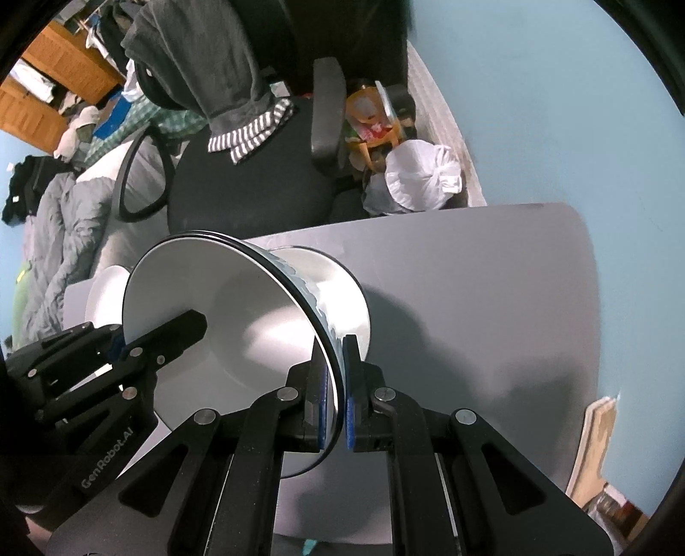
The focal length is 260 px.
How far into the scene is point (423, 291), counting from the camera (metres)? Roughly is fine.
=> 0.22 meters.
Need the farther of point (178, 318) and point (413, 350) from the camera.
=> Point (413, 350).
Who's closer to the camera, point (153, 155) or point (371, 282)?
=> Point (371, 282).
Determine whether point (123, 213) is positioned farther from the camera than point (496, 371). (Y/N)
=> Y.
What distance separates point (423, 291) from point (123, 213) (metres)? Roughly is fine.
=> 0.64 meters.
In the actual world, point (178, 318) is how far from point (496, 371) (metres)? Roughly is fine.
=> 0.25 meters.
